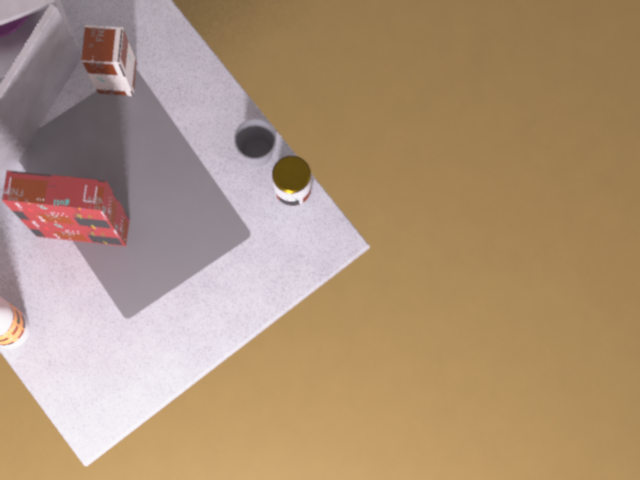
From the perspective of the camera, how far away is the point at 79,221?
2615 mm

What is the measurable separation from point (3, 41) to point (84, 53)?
28.5 centimetres

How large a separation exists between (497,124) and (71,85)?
1.181 m

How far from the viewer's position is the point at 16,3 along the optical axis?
2.614 metres

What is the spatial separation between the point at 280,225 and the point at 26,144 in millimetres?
521

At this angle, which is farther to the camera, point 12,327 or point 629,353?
point 629,353

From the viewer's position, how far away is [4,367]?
3480 millimetres

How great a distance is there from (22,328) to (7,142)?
1.149 ft

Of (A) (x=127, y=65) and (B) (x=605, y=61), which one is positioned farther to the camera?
(B) (x=605, y=61)

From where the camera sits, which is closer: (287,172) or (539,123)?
(287,172)

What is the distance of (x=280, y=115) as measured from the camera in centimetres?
360.5

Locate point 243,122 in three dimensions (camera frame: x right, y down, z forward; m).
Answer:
(-0.145, -0.223, 2.750)

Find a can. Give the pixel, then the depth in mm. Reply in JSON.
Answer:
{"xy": [292, 180], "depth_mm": 2715}

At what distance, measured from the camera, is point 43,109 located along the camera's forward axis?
9.259 feet

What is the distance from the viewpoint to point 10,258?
280.0 centimetres

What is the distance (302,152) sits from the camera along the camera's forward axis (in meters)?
3.585

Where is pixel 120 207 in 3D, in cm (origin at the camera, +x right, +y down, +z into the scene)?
(-37.0, -6.0, 269.2)

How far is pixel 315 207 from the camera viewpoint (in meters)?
2.817
